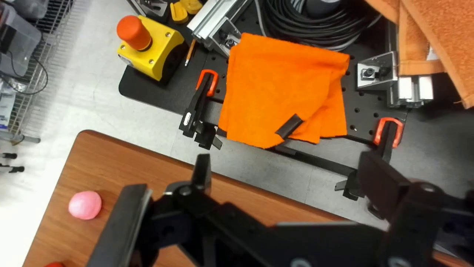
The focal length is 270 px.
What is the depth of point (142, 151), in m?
0.44
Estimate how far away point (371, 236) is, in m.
0.09
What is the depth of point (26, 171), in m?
1.39
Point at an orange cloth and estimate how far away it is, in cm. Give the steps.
Pixel: (285, 74)
Edge pixels: (226, 86), (343, 105)
Span in the image = √((343 - 226)² + (105 - 86)²) = 119 px
Real span ≈ 17.0 cm
Distance = focal length · real span / span in the image = 270 · 17.0 / 119 = 38.6 cm
